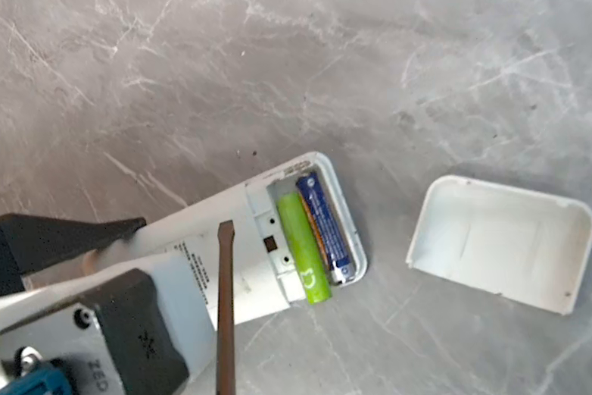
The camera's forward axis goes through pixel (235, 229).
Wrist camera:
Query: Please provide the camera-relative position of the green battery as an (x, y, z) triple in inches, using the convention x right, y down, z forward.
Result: (1.0, -0.3, 8.2)
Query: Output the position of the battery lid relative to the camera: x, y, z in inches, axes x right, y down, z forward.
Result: (4.0, 0.2, 7.3)
